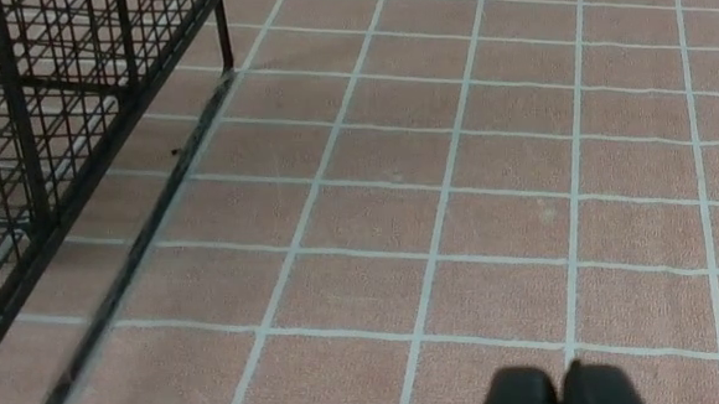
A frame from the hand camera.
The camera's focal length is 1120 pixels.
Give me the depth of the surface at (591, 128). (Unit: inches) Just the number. 17.7
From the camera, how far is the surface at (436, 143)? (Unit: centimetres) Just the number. 45.0
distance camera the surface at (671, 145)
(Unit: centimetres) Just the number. 43.6
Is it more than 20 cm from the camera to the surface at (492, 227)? yes
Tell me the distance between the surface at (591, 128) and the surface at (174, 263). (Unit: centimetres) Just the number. 17.2
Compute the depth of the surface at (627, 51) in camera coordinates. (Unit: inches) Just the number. 19.5
